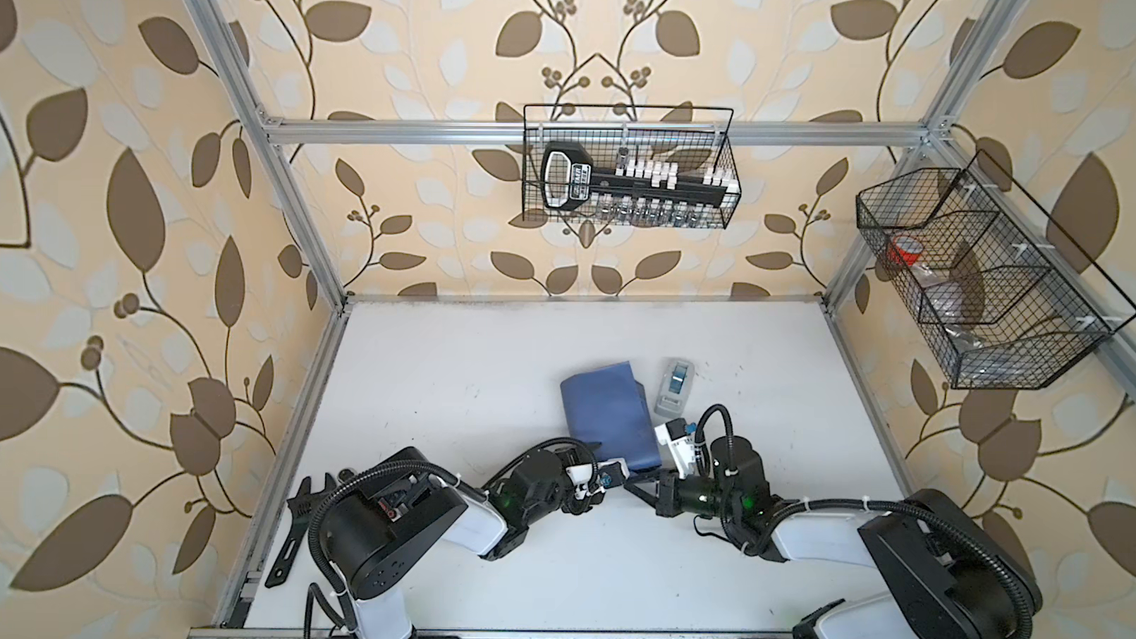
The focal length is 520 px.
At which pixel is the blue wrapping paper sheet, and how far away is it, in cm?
(608, 408), 95.3 cm
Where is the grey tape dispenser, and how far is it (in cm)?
(677, 383), 102.0 cm
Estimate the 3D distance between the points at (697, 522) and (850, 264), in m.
0.731
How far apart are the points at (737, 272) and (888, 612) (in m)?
0.814
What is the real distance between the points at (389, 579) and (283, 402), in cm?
69.8
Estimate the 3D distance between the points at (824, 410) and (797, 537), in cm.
49.4
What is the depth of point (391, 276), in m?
1.223
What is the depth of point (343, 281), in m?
1.249
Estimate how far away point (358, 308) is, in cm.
123.2
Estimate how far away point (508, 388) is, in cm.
106.1
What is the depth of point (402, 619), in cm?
62.6
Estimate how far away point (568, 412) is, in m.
0.976
